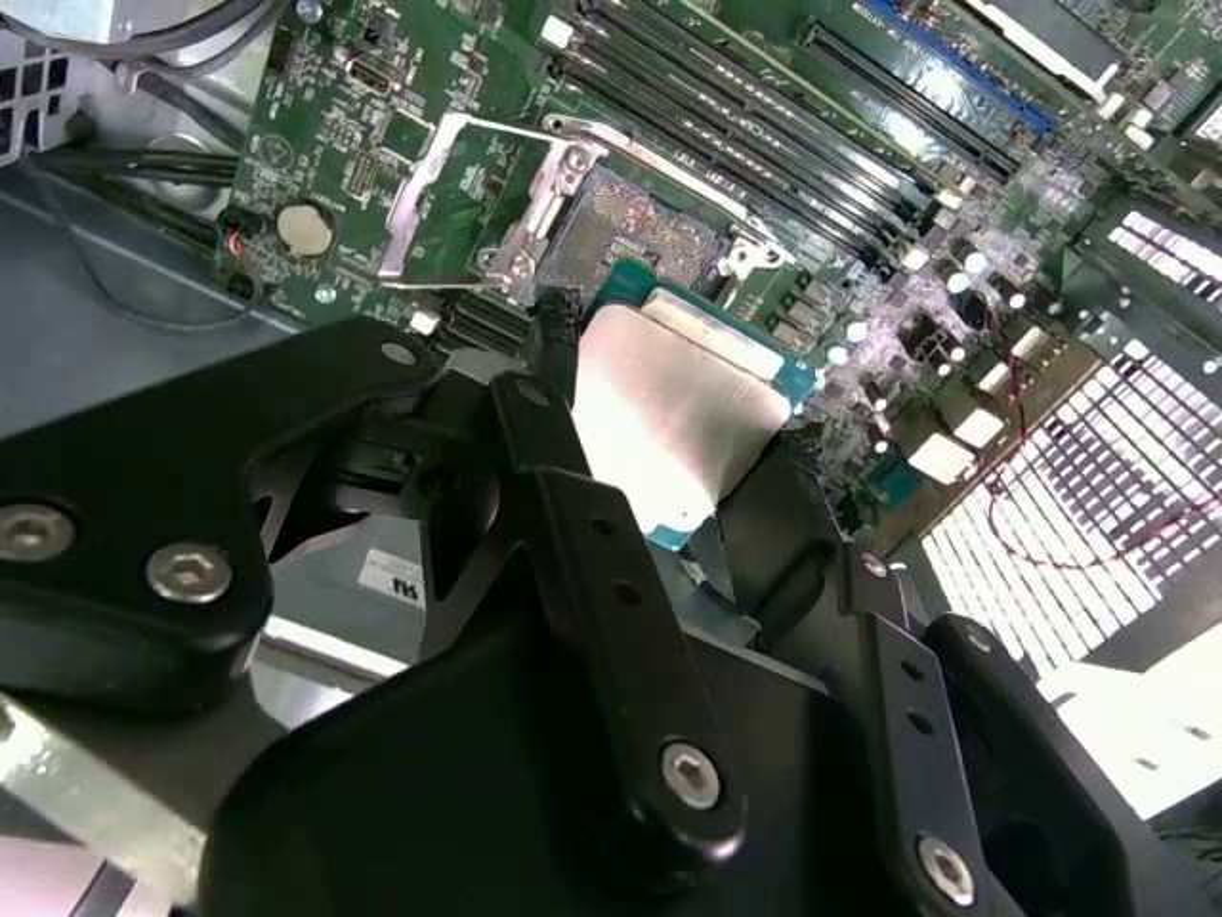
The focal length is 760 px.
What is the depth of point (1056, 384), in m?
0.288
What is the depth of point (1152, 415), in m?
0.248
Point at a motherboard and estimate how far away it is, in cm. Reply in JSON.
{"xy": [881, 180], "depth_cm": 27.0}
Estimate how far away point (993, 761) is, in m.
0.098
